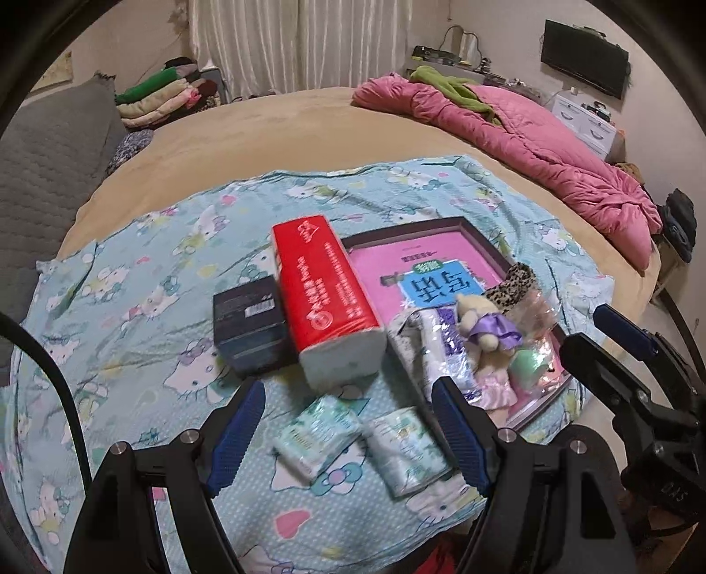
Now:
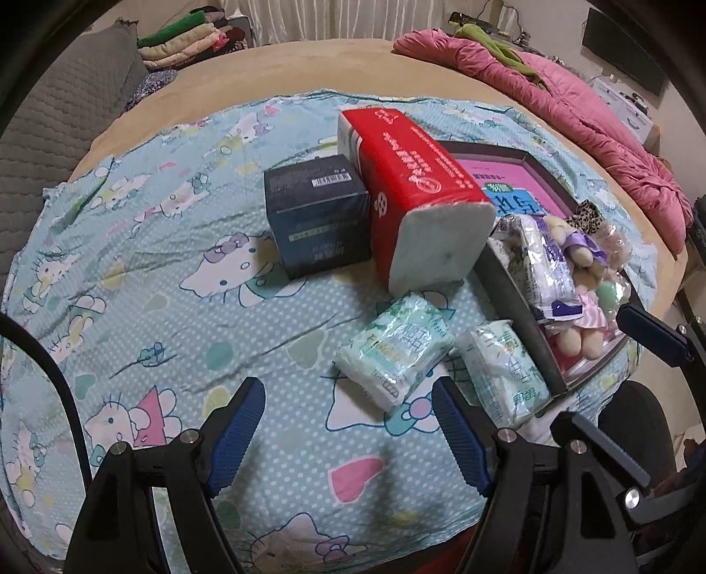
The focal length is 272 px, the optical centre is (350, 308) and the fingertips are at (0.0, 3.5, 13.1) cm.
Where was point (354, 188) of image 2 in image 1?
[274, 317]
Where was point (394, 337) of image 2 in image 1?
[309, 430]
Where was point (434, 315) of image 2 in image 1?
[340, 412]
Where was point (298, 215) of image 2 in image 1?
[236, 343]
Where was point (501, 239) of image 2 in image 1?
[408, 335]
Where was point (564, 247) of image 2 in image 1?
[470, 335]
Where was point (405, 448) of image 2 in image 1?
[325, 504]
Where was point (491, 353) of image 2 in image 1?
[385, 440]
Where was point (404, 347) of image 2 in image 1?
[315, 438]
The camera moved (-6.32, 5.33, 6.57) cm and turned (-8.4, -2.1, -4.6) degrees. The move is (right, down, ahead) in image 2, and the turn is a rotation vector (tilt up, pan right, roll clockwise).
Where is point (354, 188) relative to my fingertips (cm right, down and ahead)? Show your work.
Same point in image 1: (274, 317)
Lens distortion: too large to triangulate
Estimated depth ≈ 18.2 cm
Right of the camera ≈ 0.3 cm
Down from the camera ≈ -8.6 cm
Offset = (right, down, depth) − fingertips = (0.3, -8.6, 18.2) − (0.0, 3.5, 13.1) = (0.3, -12.1, 5.1) cm
Between the fingers? no
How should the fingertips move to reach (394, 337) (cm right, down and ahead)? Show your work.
Same point in image 1: (309, 430)
Lens distortion: small
Without the rotation = (309, 430) rotated by (8.4, 2.1, 4.6) degrees = (313, 381)
Shift in x = 313 − 394 = -81 px
Pixels from centre = 313 − 350 = -37 px
Depth = (focal length × move right − pixels from centre × move ahead) ÷ shift = (272 × (-6.32) − (-37) × 6.57) ÷ (-81) = (-1719.04 − (-243.09)) ÷ (-81) = -1475.95 ÷ (-81) = 18.2 cm
Right of the camera = (x − centre x) × depth ÷ focal length = (394 − 350) × 18.2 ÷ 272 = 2.9 cm
Down from the camera = (y − centre y) × depth ÷ focal length = (337 − 308) × 18.2 ÷ 272 = 1.9 cm
Offset = (right, down, depth) − fingertips = (2.9, 1.9, 18.2) − (0.0, 3.5, 13.1) = (2.9, -1.6, 5.1) cm
Between the fingers? no
